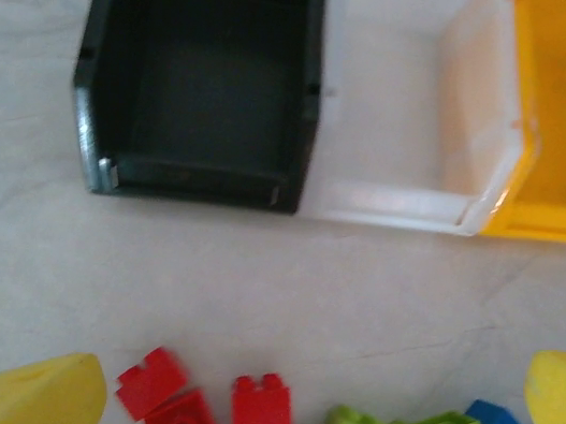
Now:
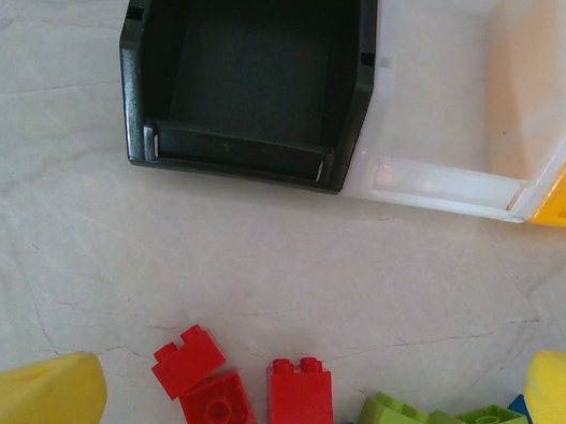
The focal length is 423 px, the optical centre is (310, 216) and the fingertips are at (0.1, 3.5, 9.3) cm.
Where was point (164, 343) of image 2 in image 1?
[129, 366]
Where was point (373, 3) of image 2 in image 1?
[318, 35]
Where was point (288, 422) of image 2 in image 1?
out of view
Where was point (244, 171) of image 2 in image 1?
[202, 197]
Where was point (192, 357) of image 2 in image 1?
[156, 379]
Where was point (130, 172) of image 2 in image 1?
[92, 200]
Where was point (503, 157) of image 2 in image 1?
[454, 173]
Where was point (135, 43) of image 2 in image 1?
[88, 81]
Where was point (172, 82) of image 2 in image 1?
[132, 110]
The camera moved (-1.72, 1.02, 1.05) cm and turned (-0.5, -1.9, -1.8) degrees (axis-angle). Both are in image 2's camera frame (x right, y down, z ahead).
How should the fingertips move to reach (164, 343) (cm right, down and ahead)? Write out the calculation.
Match in image 1: (129, 366)
Lens distortion: small
With the camera's turn undone = (129, 366) rotated by (0.5, 1.9, 1.8) degrees = (141, 354)
Disparity in x = 141 - 164 = -23 px
Pixels from centre = 141 - 310 = -169 px
Depth = (focal length × move right - pixels from centre × move ahead) / disparity = (423 × (-1.72) - (-169) × 1.05) / (-23) = (-727.56 - (-177.45)) / (-23) = -550.11 / (-23) = 23.9 cm
Right of the camera = (x - centre x) × depth / focal length = (164 - 310) × 23.9 / 423 = -8.2 cm
Down from the camera = (y - centre y) × depth / focal length = (343 - 216) × 23.9 / 423 = 7.2 cm
From the fingertips = (right, down, depth) - fingertips = (-8.2, 7.2, 23.9) - (0.1, 3.5, 9.3) = (-8.3, 3.7, 14.6) cm
Between the fingers? no
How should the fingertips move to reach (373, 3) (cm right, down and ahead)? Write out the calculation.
Match in image 1: (318, 35)
Lens distortion: small
With the camera's turn undone = (318, 35) rotated by (0.5, 1.9, 1.8) degrees = (338, 31)
Disparity in x = 338 - 373 = -35 px
Pixels from centre = 338 - 310 = 28 px
Depth = (focal length × move right - pixels from centre × move ahead) / disparity = (423 × (-1.72) - 28 × 1.05) / (-35) = (-727.56 - 29.4) / (-35) = -756.96 / (-35) = 21.6 cm
Right of the camera = (x - centre x) × depth / focal length = (373 - 310) × 21.6 / 423 = 3.2 cm
Down from the camera = (y - centre y) × depth / focal length = (3 - 216) × 21.6 / 423 = -10.9 cm
From the fingertips = (right, down, depth) - fingertips = (3.2, -10.9, 21.6) - (0.1, 3.5, 9.3) = (3.1, -14.4, 12.3) cm
Between the fingers? no
